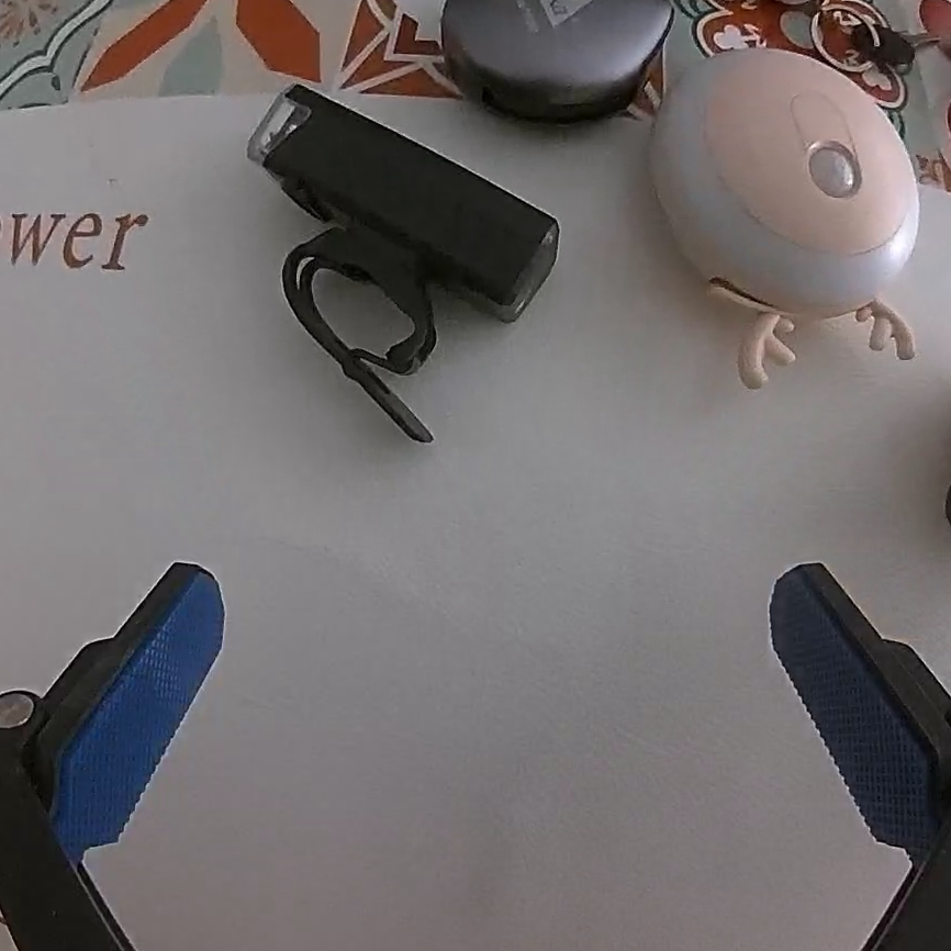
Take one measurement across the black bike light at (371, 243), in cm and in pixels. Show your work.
Real size ~ 4.8 cm
Opposite edges: (308, 333), (436, 153)
Apparent size = sqrt((436 - 308)**2 + (333 - 153)**2) = 221 px
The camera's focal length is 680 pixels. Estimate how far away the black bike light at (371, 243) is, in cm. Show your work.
Depth = focal length * real size / apparent size = 680 * 4.8 / 221 = 14.8 cm
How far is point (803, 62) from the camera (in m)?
0.138
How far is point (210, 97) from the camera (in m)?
0.169
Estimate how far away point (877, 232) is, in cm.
13.1
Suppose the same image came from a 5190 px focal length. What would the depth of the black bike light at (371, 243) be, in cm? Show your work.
Depth = focal length * real size / apparent size = 5190 * 4.8 / 221 = 112.7 cm
